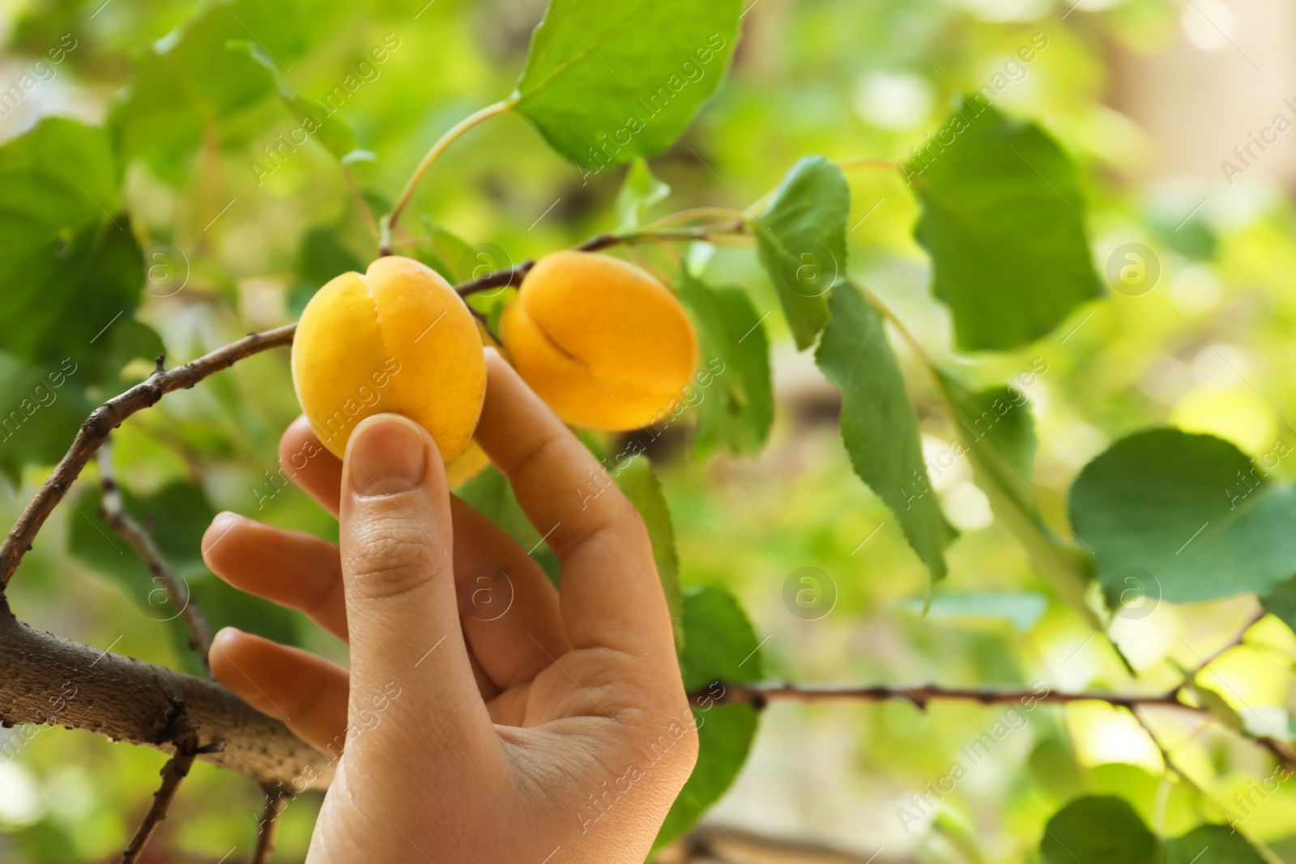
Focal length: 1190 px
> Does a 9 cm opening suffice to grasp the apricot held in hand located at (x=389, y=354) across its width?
yes
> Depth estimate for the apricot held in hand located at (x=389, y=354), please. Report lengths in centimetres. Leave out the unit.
24.1
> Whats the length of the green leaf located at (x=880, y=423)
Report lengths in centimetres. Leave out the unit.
7.4
